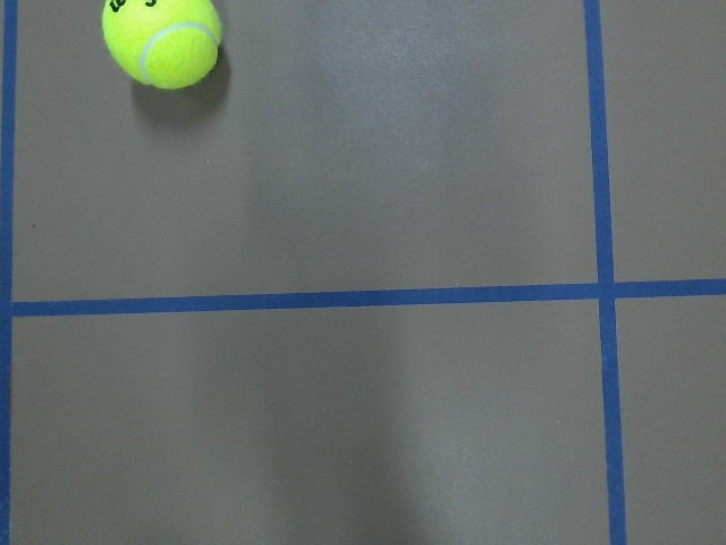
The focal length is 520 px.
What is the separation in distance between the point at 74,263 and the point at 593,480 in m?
0.371

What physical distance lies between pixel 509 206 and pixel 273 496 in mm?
245

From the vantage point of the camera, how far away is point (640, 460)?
327mm

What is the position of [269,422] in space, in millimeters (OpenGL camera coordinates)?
(-62, -101, -346)

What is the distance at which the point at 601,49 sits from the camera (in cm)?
33.9

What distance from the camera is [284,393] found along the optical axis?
1.134ft

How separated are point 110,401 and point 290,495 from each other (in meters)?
0.137

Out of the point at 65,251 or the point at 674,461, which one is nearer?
the point at 674,461

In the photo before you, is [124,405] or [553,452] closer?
[553,452]

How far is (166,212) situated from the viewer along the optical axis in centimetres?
35.6

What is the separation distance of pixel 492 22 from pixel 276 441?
311 millimetres

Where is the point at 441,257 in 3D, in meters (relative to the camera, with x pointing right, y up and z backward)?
(0.051, 0.009, -0.342)

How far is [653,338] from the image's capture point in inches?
12.98

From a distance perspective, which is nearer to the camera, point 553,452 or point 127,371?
point 553,452

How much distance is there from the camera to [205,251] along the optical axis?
1.159ft

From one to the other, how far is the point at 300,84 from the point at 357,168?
2.75 inches

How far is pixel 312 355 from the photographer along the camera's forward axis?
13.59 inches

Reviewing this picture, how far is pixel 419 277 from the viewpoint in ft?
1.123

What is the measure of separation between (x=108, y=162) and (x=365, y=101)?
182 mm

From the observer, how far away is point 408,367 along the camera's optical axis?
340mm

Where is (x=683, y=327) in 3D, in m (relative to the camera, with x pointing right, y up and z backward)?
(0.202, -0.036, -0.329)
